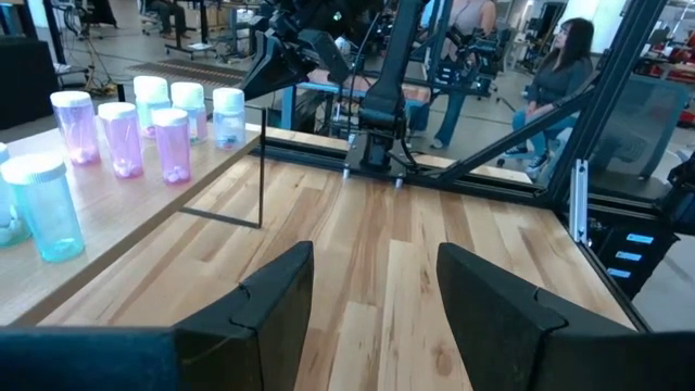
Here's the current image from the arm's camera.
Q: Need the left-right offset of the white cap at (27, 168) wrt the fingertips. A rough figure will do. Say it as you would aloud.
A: left seven inches
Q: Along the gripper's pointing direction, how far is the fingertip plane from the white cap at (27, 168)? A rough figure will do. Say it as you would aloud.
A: three inches
